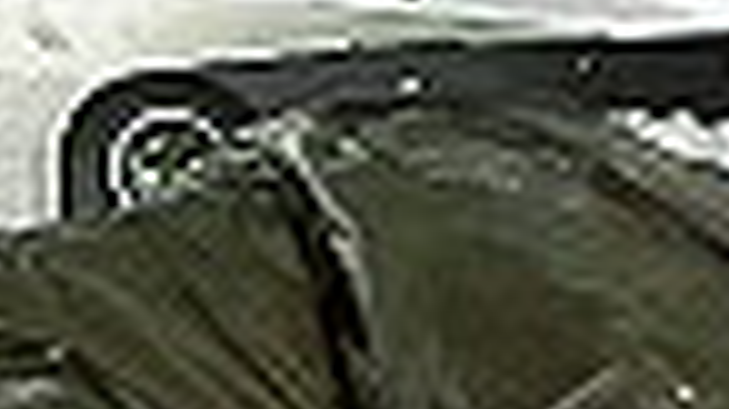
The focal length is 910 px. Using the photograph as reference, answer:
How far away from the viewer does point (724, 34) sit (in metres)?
0.57

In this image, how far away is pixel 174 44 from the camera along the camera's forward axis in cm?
74.1

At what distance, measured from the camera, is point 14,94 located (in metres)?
0.72

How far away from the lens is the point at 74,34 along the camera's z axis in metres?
0.73

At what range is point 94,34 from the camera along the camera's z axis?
73.4 centimetres

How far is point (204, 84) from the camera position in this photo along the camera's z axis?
1.516 feet

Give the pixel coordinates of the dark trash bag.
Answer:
(214, 394)

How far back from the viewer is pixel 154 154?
44.9cm
